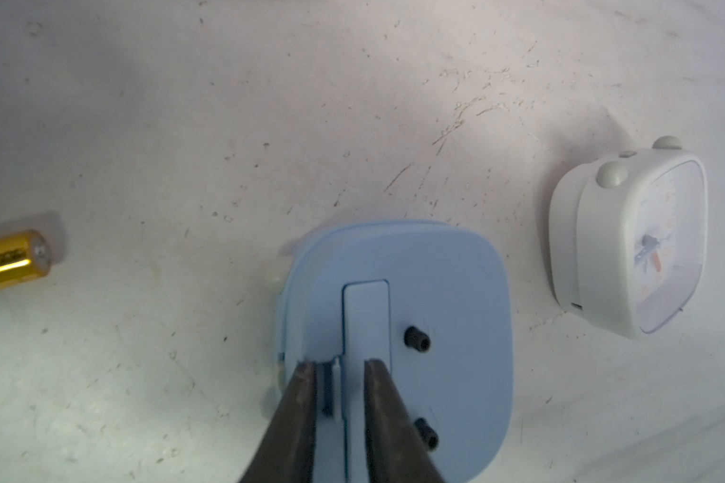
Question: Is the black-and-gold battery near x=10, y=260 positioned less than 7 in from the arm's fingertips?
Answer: Yep.

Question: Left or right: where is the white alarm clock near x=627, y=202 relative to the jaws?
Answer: Right.

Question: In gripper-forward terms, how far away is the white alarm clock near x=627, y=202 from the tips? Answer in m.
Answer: About 0.074 m.

